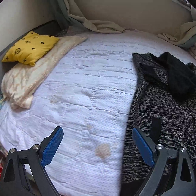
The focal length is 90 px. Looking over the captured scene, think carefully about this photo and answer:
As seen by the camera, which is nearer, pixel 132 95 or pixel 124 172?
pixel 124 172

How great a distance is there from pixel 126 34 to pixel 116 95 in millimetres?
621

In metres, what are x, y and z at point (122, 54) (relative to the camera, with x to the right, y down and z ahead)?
(0.127, -0.226, 0.431)

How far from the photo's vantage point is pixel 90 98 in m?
0.284

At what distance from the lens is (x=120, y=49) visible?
17.94 inches

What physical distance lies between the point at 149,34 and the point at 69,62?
767 mm

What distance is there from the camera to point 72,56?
46.8 centimetres

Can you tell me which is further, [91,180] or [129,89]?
[129,89]

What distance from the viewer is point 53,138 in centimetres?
8.2

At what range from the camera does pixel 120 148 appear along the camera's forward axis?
18.9 centimetres

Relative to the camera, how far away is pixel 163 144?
17.0cm

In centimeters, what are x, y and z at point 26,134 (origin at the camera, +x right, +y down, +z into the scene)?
(-23.8, 11.9, 22.2)

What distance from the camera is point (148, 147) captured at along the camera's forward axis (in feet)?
0.226

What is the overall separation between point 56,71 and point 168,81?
475mm

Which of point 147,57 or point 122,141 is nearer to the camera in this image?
point 122,141

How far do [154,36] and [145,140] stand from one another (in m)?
0.954

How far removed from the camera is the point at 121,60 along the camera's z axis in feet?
1.328
